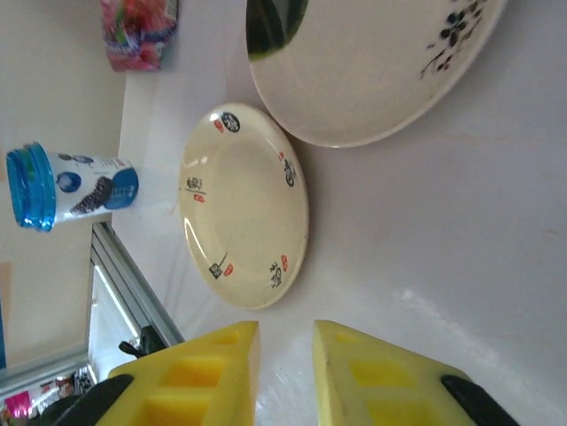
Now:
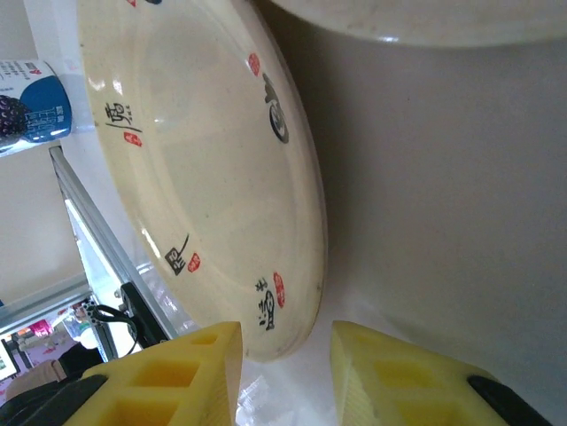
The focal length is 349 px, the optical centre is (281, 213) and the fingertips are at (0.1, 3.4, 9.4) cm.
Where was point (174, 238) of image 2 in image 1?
[216, 257]
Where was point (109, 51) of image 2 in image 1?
[201, 150]
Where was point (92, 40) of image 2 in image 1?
[193, 143]
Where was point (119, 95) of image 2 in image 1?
[198, 173]
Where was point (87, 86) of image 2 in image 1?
[180, 166]
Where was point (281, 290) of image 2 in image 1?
[285, 262]
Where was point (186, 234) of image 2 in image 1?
[225, 253]
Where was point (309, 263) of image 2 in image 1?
[302, 244]
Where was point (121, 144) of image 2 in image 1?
[191, 201]
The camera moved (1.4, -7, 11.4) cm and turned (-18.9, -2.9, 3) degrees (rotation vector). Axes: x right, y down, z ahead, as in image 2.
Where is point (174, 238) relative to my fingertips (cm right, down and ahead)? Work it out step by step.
Same point in image 1: (216, 257)
Lens distortion: small
With the camera's turn undone = (216, 257) rotated by (18.9, 2.9, -3) degrees = (233, 144)
Disparity in y = 144 − 238 = -94 px
Pixels from centre = 144 − 213 = -69 px
Depth = (focal length × move down − pixels from centre × move ahead) / disparity = (349 × (-7) − (-69) × 11.4) / (-94) = (-2443 − (-786.6)) / (-94) = -1656.4 / (-94) = 17.6 cm
Right of the camera = (x − centre x) × depth / focal length = (174 − 281) × 17.6 / 349 = -5.4 cm
Down from the camera = (y − centre y) × depth / focal length = (238 − 213) × 17.6 / 349 = 1.3 cm
From the fingertips = (right, down, depth) − fingertips = (-5.4, 1.3, 17.6) − (0.1, 3.4, 9.4) = (-5.5, -2.1, 8.2) cm
If I closed now, would that point be between the fingertips? no
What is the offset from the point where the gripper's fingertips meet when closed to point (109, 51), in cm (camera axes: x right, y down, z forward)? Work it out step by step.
Same point in image 1: (201, 150)
Lens distortion: small
With the camera's turn undone = (201, 150) rotated by (18.9, 2.9, -3) degrees = (204, 25)
Disparity in x = 204 − 109 = 95 px
Pixels from centre = 204 − 281 = -77 px
Depth = (focal length × move right − pixels from centre × move ahead) / disparity = (349 × 1.4 − (-77) × 11.4) / 95 = (488.6 − (-877.8)) / 95 = 1366.4 / 95 = 14.4 cm
Right of the camera = (x − centre x) × depth / focal length = (109 − 281) × 14.4 / 349 = -7.1 cm
Down from the camera = (y − centre y) × depth / focal length = (51 − 213) × 14.4 / 349 = -6.7 cm
From the fingertips = (right, down, depth) − fingertips = (-7.1, -6.7, 14.4) − (0.1, 3.4, 9.4) = (-7.2, -10.1, 5.0) cm
If I closed now, would that point be between the fingertips? no
